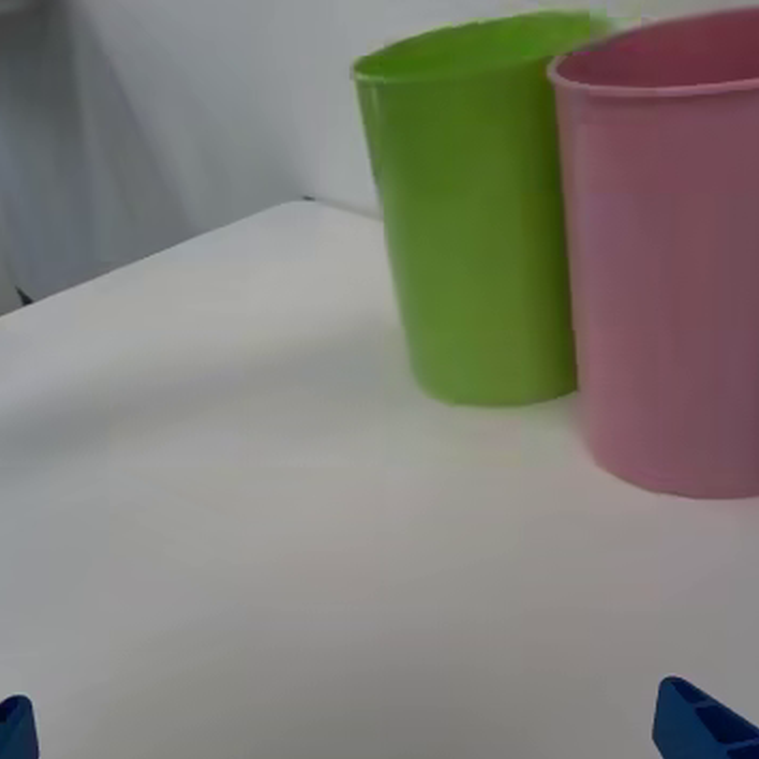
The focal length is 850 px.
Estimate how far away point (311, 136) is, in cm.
96.2
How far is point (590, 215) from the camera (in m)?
0.409
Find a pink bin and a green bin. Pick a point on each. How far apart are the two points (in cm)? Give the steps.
Pink bin: pixel (723, 254), depth: about 37.1 cm
Green bin: pixel (474, 211), depth: about 48.9 cm
Offset in the image plane: about 10.7 cm
Depth offset = 48.9 - 37.1 = 11.8 cm
Total distance = sqrt(offset in the image plane^2 + depth offset^2) = sqrt(10.7^2 + 11.8^2) = 15.9 cm
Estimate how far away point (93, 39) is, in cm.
134.3
